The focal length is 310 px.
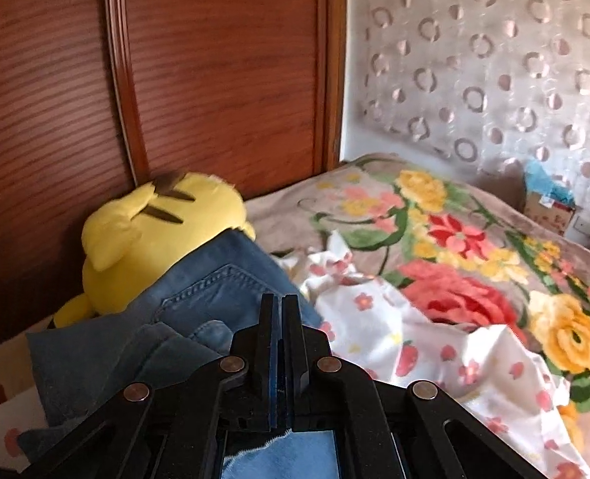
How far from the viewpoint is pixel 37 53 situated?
0.337 meters

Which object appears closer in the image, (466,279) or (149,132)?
(149,132)

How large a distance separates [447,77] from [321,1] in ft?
3.131

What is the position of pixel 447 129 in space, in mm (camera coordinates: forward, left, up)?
(1518, -862, 599)

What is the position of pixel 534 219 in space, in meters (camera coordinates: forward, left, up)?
(1.127, -1.108, 0.078)

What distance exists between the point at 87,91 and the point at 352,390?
0.659m

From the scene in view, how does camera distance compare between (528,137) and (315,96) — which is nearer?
(315,96)

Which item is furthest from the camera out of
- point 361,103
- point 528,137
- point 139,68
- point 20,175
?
point 361,103

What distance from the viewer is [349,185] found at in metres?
1.062

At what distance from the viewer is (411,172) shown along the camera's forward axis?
113.1 cm

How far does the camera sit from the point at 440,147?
1604 millimetres

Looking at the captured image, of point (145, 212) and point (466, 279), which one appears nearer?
point (145, 212)

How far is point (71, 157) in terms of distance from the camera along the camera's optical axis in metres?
0.497

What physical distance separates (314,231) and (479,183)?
1.230m

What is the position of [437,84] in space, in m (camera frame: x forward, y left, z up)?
(1.423, -0.790, 0.830)

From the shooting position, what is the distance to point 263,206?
3.163 feet

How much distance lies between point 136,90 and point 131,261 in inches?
13.90

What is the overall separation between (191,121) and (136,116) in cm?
14.4

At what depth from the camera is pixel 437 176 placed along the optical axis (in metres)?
1.118

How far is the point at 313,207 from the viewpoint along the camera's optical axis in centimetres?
95.5

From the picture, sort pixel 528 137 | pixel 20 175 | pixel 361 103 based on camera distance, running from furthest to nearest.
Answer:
pixel 361 103, pixel 528 137, pixel 20 175

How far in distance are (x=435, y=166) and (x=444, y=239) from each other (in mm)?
987

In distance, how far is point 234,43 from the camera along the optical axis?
2.132ft
